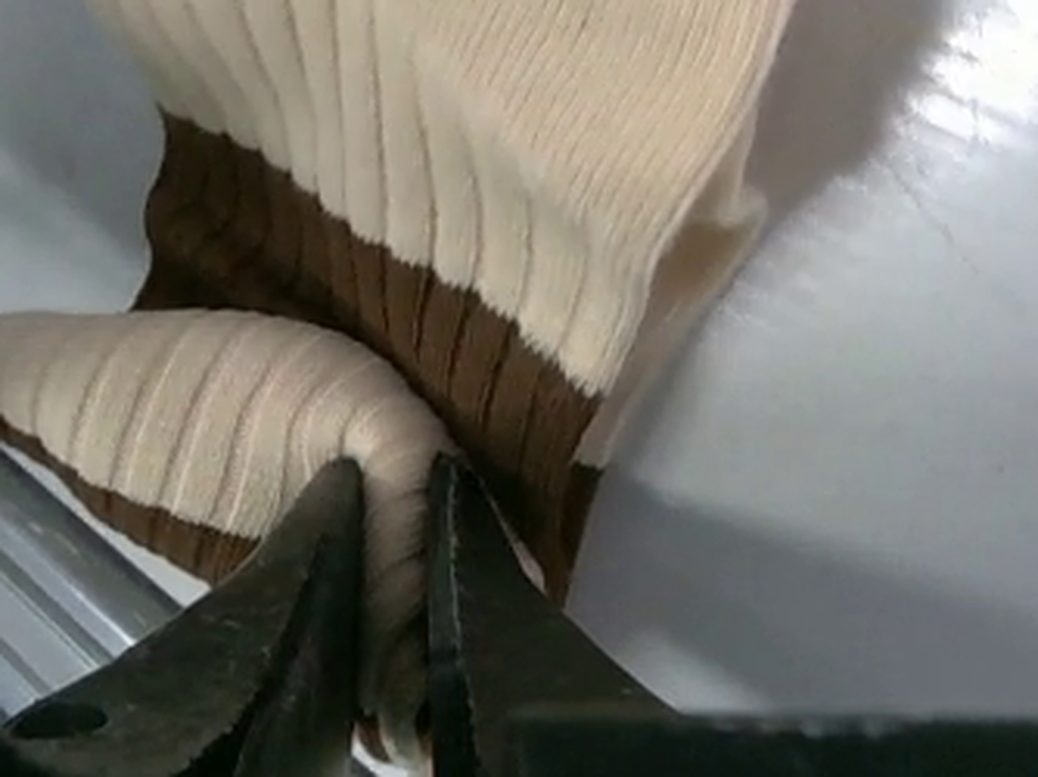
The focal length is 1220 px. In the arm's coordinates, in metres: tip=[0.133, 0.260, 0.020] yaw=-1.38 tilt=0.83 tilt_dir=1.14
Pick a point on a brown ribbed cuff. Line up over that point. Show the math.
Brown ribbed cuff: pixel (243, 240)
Going straight down, the gripper lands at: (474, 450)
Offset right in the picture: about -0.031 m
Offset up in the picture: about 0.023 m
Picture right, in the arm's axes = (cos(yaw), sin(yaw)) = (cos(-1.38), sin(-1.38)) = (0.190, -0.982)
Picture up, in the arm's axes = (-sin(yaw), cos(yaw)) = (0.982, 0.190)
Move = offset right * picture right + offset up * picture up = -0.031 * (0.190, -0.982) + 0.023 * (0.982, 0.190) = (0.017, 0.035) m
New position = tip + move = (0.133, 0.260) + (0.017, 0.035) = (0.150, 0.295) m
Distance to move = sqrt(0.017^2 + 0.035^2) = 0.039 m
Lined up to begin with (within 0.02 m)? 0.039 >= 0.02, so no
